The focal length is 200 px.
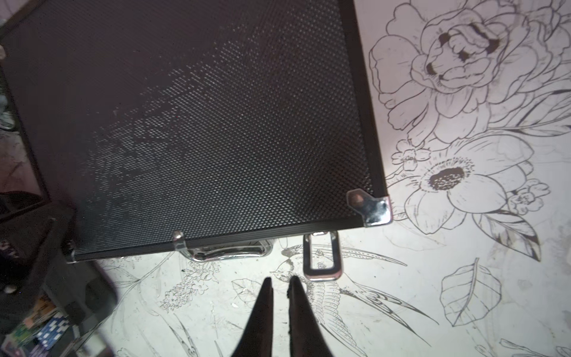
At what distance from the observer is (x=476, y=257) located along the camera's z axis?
0.155m

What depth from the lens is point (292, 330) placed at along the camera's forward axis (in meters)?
0.067

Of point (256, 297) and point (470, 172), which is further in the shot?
point (256, 297)

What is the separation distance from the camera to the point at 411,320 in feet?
0.583

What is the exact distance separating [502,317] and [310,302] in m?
0.152

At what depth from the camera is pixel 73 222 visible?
190mm

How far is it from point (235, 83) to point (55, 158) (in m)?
0.192

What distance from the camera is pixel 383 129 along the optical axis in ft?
0.519

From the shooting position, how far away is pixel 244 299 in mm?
225

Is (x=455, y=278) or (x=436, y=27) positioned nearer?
(x=436, y=27)

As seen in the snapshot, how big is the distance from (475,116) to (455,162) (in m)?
0.031

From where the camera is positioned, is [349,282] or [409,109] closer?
[409,109]

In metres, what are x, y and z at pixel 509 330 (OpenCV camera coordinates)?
(0.180, 0.114, 0.158)

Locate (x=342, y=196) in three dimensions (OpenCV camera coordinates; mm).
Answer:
(35, 11, 114)

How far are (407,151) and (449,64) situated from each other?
6.1cm

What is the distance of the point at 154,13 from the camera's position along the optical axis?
0.432 ft

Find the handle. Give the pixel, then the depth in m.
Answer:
[228,252], 0.214 m

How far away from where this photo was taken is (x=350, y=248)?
7.18 inches
